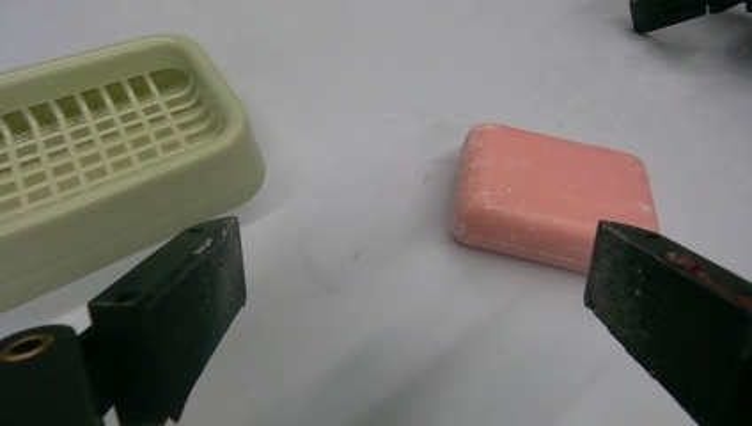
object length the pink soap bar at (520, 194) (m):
0.075
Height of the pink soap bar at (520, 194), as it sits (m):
0.030
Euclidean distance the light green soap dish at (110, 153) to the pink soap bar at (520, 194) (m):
0.165
